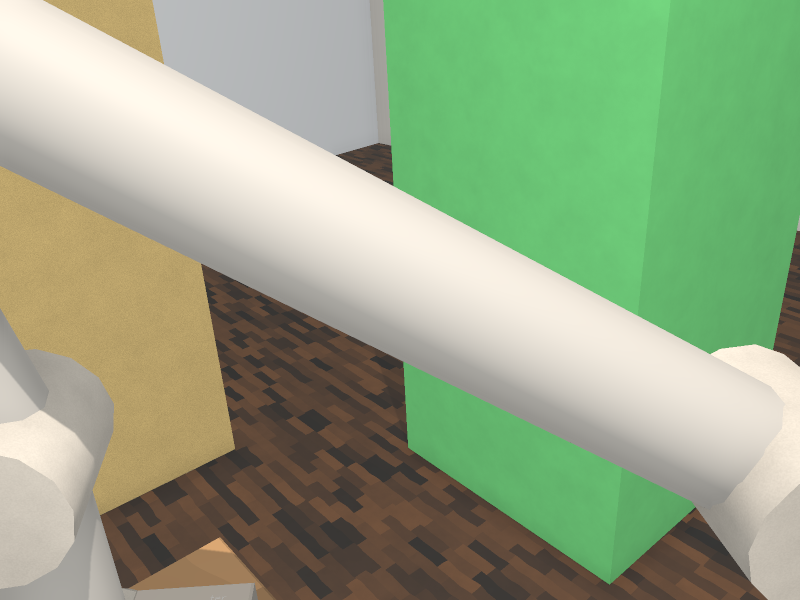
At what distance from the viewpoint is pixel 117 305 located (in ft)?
4.880

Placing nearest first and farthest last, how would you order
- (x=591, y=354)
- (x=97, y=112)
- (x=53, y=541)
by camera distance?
(x=97, y=112)
(x=591, y=354)
(x=53, y=541)

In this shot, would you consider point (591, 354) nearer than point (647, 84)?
Yes

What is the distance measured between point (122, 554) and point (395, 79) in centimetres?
109.9

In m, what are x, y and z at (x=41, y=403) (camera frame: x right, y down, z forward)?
(-0.153, 0.044, 0.312)

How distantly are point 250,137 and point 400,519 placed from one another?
1420 mm

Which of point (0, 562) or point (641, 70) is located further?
point (641, 70)

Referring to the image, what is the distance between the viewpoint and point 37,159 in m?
0.228

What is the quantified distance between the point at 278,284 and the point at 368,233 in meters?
0.035

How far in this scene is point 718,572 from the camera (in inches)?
54.66

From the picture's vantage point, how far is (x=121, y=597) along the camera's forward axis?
0.373m

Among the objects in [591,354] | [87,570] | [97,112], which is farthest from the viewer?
[87,570]

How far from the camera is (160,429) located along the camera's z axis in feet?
5.393

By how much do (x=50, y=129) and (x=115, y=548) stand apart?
59.07 inches

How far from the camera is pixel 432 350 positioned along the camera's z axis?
251 mm

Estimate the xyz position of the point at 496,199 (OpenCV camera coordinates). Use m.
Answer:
(0.167, -0.174, 1.272)

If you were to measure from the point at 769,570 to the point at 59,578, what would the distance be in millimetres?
295

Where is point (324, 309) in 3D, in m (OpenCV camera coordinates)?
(-0.026, 0.003, 0.248)

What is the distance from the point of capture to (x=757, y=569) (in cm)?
26.5

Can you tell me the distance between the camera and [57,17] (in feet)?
0.757

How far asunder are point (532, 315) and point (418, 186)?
1.194 metres

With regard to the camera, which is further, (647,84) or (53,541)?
(647,84)

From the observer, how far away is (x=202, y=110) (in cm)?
23.4
